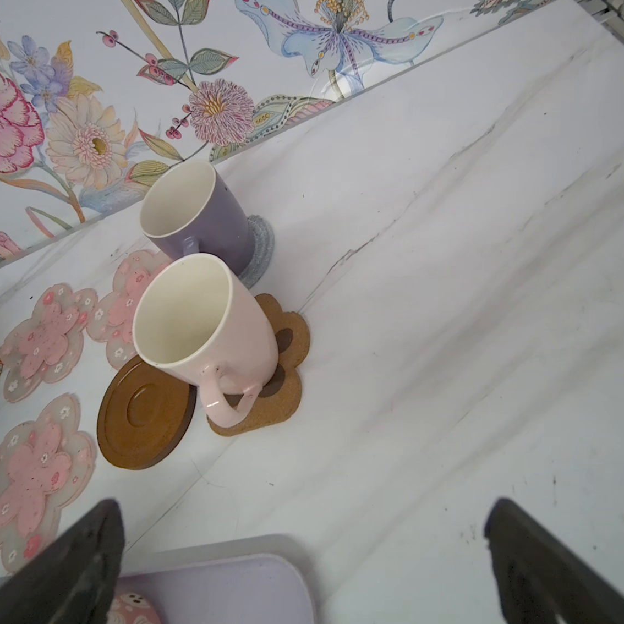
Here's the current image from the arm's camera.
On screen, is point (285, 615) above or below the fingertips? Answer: below
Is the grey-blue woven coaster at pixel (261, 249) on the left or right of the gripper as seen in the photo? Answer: left
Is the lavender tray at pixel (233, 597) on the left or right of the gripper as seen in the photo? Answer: left
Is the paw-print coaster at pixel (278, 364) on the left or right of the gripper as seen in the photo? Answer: left
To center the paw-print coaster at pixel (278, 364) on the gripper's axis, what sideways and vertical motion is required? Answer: 0.6 inches left; 3.8 inches down
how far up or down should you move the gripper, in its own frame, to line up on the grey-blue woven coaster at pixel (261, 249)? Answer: 1.4 inches down
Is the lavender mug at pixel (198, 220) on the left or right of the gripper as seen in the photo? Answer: left
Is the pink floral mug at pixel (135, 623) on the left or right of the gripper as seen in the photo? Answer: left
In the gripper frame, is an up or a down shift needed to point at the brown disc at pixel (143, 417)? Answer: down
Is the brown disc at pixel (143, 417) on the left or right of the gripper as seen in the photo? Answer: left
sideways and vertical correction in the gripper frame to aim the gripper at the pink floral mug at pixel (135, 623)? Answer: 4.2 inches left; 7.8 inches down
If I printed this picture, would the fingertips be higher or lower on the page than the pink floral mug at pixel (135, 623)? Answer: higher
